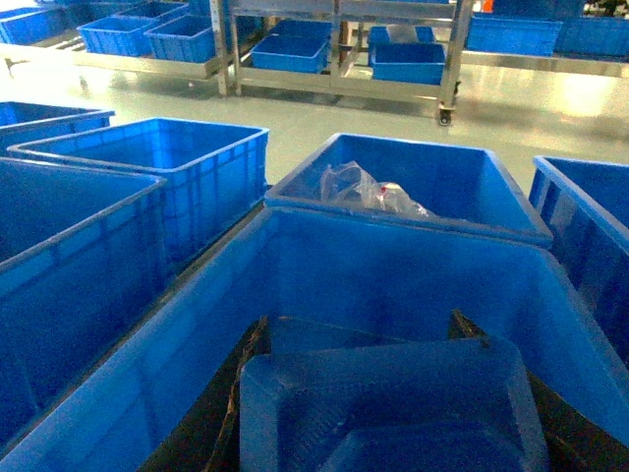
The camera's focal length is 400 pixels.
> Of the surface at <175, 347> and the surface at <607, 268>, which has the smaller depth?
The surface at <175, 347>.
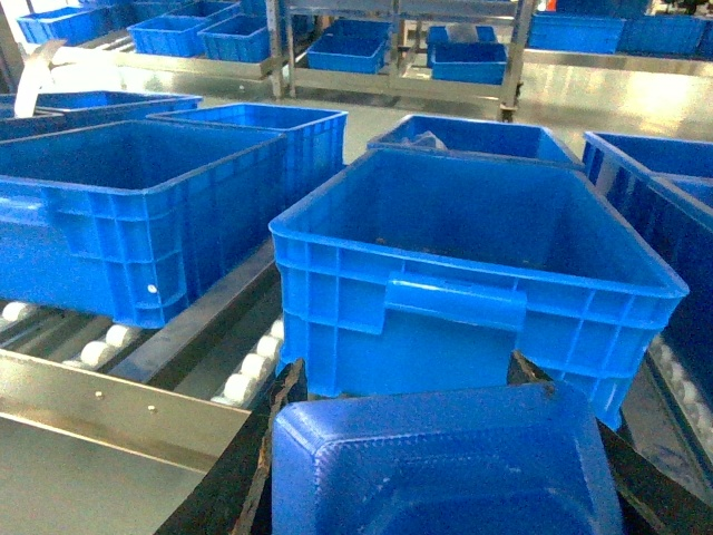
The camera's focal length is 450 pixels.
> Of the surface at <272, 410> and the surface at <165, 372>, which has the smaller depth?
The surface at <272, 410>.
